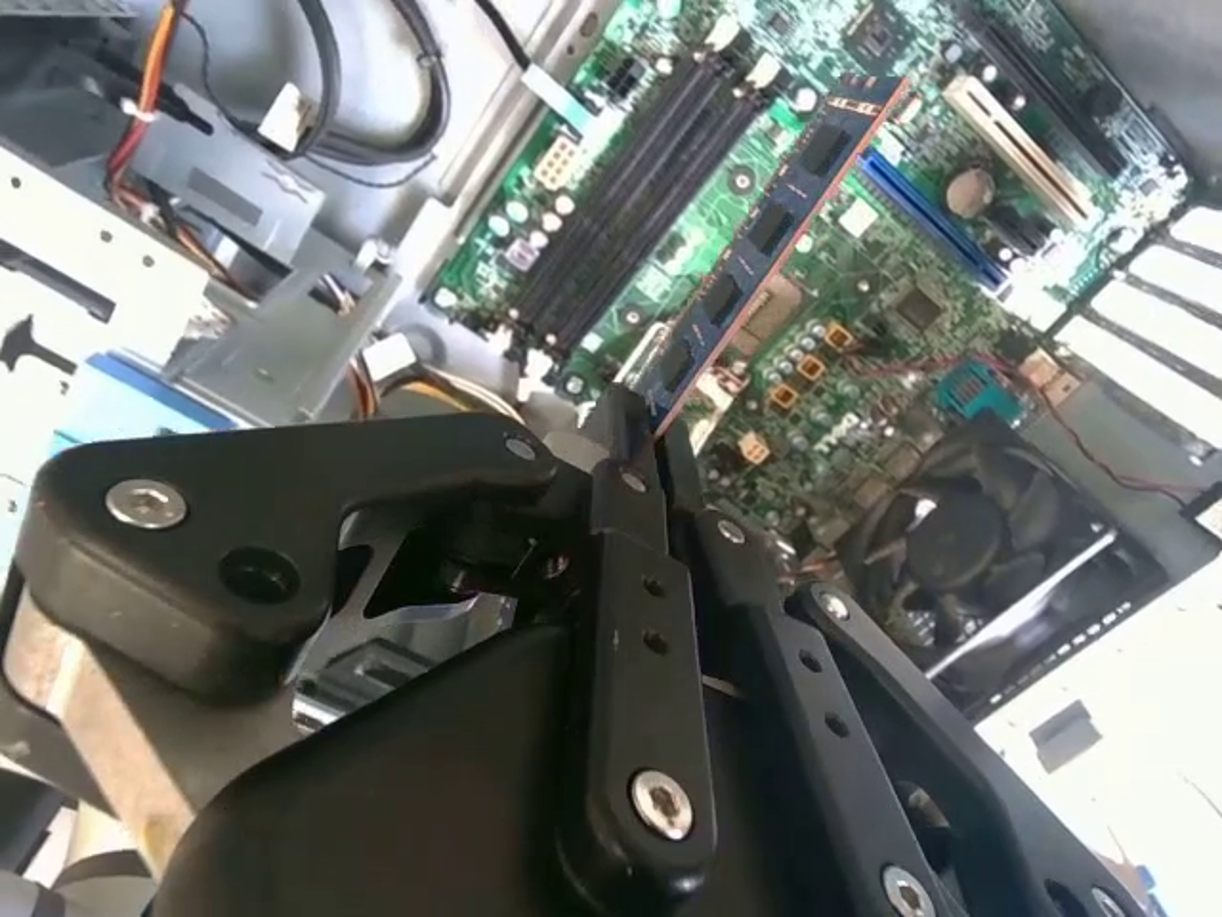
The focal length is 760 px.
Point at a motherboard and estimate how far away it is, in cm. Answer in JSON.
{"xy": [1016, 172], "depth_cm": 31.7}
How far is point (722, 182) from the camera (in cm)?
31.7
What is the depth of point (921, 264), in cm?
33.8
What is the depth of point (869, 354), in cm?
35.9
